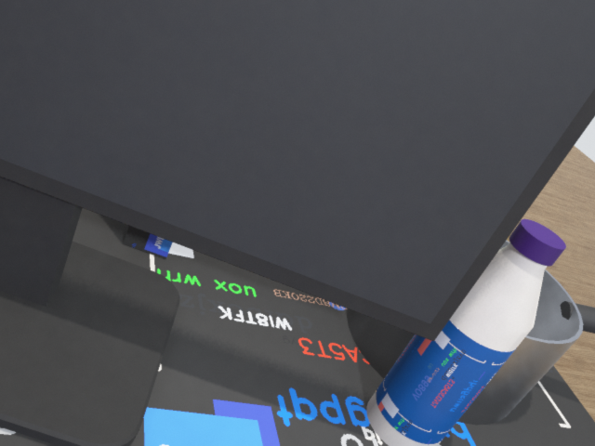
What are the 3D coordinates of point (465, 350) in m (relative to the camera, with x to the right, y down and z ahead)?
(0.106, 0.081, 0.404)

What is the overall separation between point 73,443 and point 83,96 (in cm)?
18.5

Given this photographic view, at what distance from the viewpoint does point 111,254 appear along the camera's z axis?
493 mm

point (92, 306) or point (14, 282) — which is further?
point (92, 306)

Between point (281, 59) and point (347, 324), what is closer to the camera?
point (281, 59)

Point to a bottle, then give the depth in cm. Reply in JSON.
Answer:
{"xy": [465, 345], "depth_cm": 40.3}

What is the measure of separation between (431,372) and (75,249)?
0.27 metres

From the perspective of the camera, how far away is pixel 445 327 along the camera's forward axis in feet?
1.35

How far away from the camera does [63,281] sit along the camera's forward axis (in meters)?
0.43

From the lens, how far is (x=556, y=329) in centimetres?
55.0

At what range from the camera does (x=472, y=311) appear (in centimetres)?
39.6

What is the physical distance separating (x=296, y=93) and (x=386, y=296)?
136mm

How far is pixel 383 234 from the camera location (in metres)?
0.36

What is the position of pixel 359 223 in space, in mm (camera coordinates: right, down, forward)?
(35, 0, 357)

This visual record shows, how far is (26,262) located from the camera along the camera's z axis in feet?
1.27

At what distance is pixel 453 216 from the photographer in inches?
13.91

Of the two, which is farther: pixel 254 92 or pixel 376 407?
pixel 376 407

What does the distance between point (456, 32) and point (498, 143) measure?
6.3 centimetres
